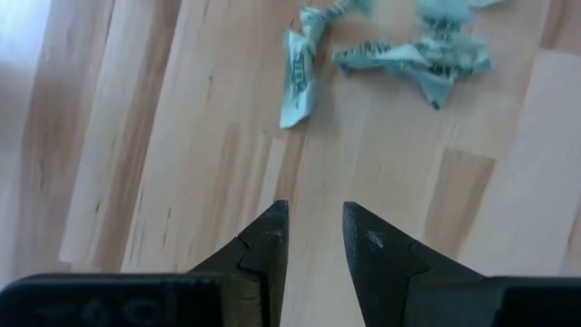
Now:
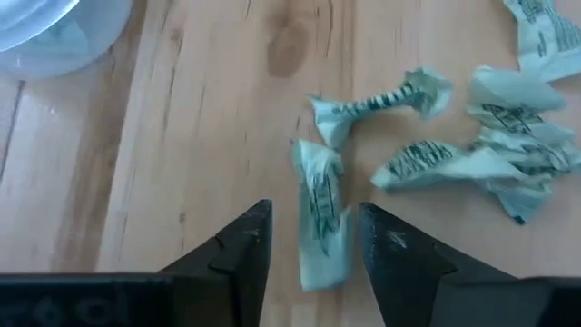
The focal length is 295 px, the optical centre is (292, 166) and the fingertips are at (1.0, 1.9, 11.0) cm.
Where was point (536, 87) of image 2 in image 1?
[453, 4]
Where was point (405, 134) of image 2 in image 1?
[363, 36]
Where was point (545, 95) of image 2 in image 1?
[459, 11]
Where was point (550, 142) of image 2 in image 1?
[466, 49]
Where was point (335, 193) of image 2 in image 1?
[307, 67]
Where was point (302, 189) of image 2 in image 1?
[287, 64]
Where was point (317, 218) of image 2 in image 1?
[294, 83]
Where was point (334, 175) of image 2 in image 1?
[308, 56]
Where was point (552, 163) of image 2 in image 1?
[459, 61]
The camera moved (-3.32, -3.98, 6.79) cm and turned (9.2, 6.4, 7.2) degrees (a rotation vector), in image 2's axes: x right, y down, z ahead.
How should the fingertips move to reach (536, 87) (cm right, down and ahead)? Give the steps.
In image 1: (453, 4)
Lens distortion: small
Without the rotation = (453, 4) rotated by (-9.2, -6.4, -7.2) degrees = (387, 53)
Parallax in x = 387 - 536 = -149 px
Pixels from centre = 387 - 292 = 95 px
Depth = (focal length · move right - pixels from centre · move ahead) / parallax = (295 · (-3.32) - 95 · 6.79) / (-149) = (-979.4 - 645.05) / (-149) = -1624.45 / (-149) = 10.9 cm
Right of the camera ≈ 9.2 cm
Down from the camera ≈ -2.9 cm
From the fingertips = (right, down, depth) - fingertips = (9.2, -2.9, 10.9) - (1.0, 1.9, 11.0) = (8.2, -4.8, -0.1) cm
Is that point where the fingertips would close? no
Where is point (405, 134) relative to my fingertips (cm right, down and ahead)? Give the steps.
In image 1: (363, 36)
Lens distortion: small
Without the rotation = (363, 36) rotated by (-9.2, -6.4, -7.2) degrees = (313, 86)
Parallax in x = 313 - 405 = -92 px
Pixels from centre = 313 - 292 = 21 px
Depth = (focal length · move right - pixels from centre · move ahead) / parallax = (295 · (-3.32) - 21 · 6.79) / (-92) = (-979.4 - 142.59) / (-92) = -1121.99 / (-92) = 12.2 cm
Right of the camera = (x - centre x) · depth / focal length = (405 - 292) · 12.2 / 295 = 4.7 cm
Down from the camera = (y - centre y) · depth / focal length = (134 - 166) · 12.2 / 295 = -1.3 cm
From the fingertips = (right, down, depth) - fingertips = (4.7, -1.3, 12.2) - (1.0, 1.9, 11.0) = (3.7, -3.2, 1.2) cm
Is that point where the fingertips would close? no
